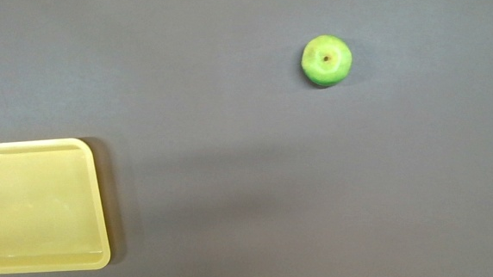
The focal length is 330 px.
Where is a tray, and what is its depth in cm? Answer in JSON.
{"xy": [47, 205], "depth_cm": 66.2}
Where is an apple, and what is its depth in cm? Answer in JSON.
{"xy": [327, 60], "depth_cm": 52.2}
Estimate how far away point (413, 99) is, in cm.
58.7
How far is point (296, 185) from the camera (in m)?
0.630
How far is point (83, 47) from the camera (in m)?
0.599
